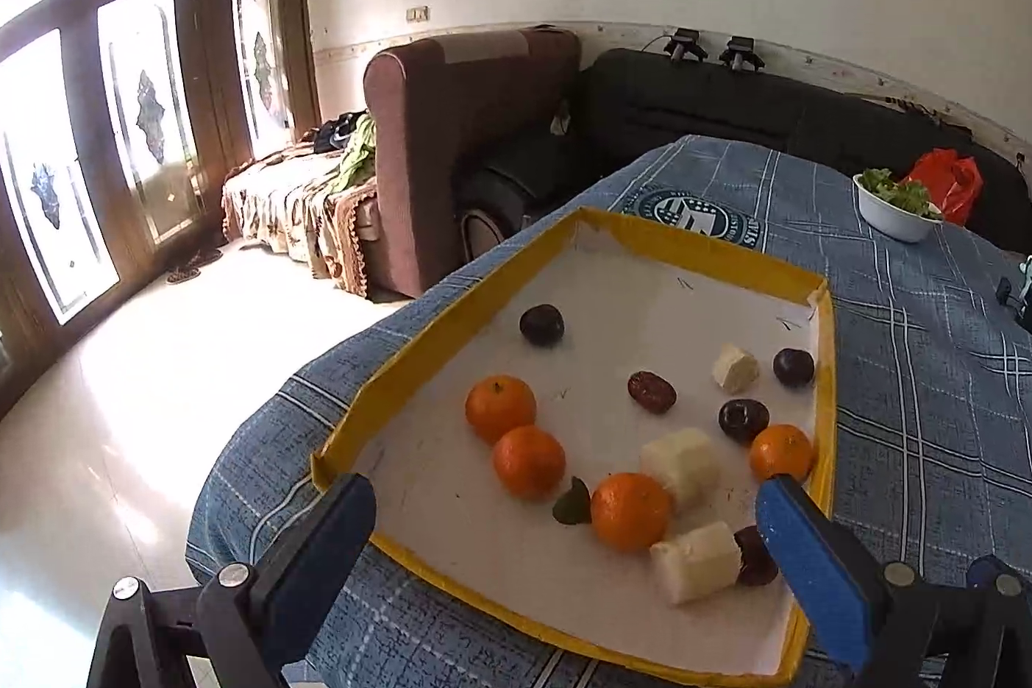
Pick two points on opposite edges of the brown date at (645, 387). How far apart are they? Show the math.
True size ≈ 3.0 cm
Opposite edges: (630, 376), (672, 406)
Apparent size = √((672 − 630)² + (406 − 376)²) = 52 px
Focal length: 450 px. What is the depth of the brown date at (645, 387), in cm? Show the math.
Depth = focal length × true size / apparent size = 450 × 3.0 / 52 = 26.0 cm
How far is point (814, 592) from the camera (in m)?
0.072
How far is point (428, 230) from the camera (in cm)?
143.7
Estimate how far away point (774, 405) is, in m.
0.271
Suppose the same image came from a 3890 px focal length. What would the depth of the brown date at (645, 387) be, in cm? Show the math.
Depth = focal length × true size / apparent size = 3890 × 3.0 / 52 = 224.4 cm
